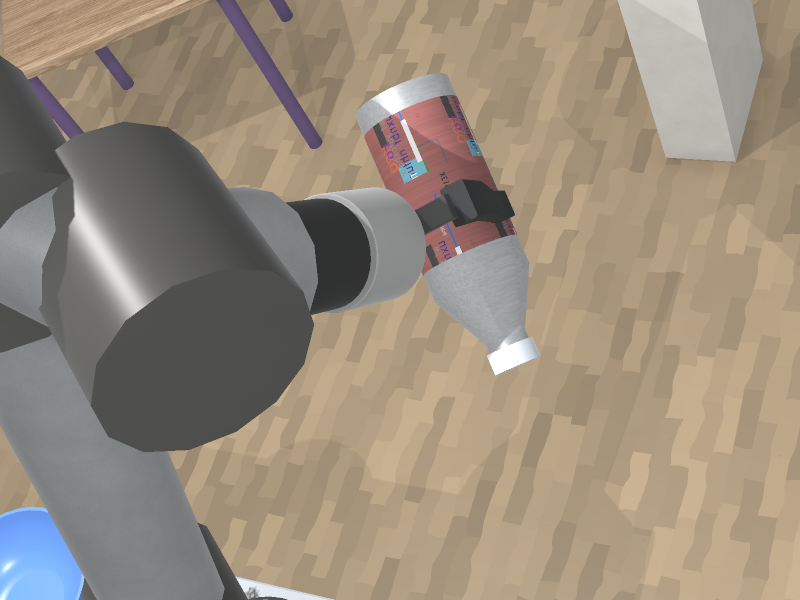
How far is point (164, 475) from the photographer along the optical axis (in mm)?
813

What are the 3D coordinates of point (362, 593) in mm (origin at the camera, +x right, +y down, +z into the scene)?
(-59, 459, 2161)

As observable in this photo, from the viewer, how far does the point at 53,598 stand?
120.3 centimetres

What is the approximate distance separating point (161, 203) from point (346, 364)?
1.825 metres

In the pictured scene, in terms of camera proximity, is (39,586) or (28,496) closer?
(39,586)

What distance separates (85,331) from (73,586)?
696 mm

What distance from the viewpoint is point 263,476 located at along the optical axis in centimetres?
234.1

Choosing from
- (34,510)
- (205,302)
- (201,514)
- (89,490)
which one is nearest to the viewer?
(205,302)

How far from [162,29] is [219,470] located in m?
1.146

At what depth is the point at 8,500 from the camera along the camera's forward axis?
8.211 ft

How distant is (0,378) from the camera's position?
698 millimetres

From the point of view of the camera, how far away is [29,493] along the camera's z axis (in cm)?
249.5

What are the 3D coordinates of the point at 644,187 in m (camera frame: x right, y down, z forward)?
(0.423, -0.195, 2.389)

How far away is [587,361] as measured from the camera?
2.244 metres

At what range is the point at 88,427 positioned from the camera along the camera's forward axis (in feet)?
2.417

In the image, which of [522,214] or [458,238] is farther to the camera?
[522,214]

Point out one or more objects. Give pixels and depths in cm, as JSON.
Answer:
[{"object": "bottle", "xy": [463, 258], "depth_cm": 81.9}]

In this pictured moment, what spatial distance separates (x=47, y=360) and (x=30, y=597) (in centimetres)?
59.0
